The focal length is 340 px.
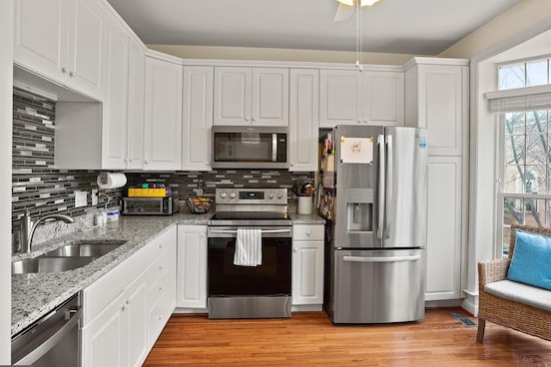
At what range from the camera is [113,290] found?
164 centimetres

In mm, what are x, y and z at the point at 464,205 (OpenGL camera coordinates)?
(1747, -205, -3140)

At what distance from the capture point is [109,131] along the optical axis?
2.30 m

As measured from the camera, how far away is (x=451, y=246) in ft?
10.3

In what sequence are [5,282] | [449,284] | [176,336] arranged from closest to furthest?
[5,282], [176,336], [449,284]

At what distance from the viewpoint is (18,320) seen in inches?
40.7

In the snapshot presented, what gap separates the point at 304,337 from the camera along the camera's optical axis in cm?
269

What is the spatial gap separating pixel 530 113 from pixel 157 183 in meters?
3.48

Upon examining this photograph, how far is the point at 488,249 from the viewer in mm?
3073

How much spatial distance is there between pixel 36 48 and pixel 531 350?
11.5 feet

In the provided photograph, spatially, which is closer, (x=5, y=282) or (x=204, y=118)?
(x=5, y=282)

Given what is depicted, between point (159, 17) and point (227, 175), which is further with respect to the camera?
point (227, 175)

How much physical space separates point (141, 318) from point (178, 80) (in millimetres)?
2108

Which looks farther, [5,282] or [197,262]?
[197,262]

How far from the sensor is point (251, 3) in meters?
2.61

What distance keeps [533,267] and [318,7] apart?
2.52 m

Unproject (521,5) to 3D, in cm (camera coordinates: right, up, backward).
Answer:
(186, 135, -253)

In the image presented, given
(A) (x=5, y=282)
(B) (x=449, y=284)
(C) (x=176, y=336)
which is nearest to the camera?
(A) (x=5, y=282)

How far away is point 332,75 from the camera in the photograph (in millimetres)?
3318

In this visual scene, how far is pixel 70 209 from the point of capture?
96.3 inches

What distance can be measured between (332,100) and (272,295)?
190cm

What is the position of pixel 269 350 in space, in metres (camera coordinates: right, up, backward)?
(-0.04, -1.19, -2.49)

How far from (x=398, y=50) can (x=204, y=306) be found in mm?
3171
